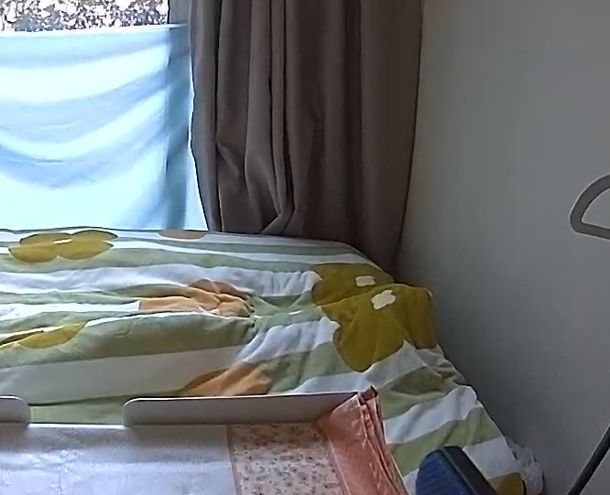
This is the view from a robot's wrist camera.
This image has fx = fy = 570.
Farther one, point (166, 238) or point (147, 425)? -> Point (166, 238).
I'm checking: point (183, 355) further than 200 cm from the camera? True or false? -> False.
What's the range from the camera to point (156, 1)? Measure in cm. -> Approx. 158.6 cm.
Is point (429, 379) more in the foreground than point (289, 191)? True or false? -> True.
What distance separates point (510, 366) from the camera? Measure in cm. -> Approx. 113.1 cm.
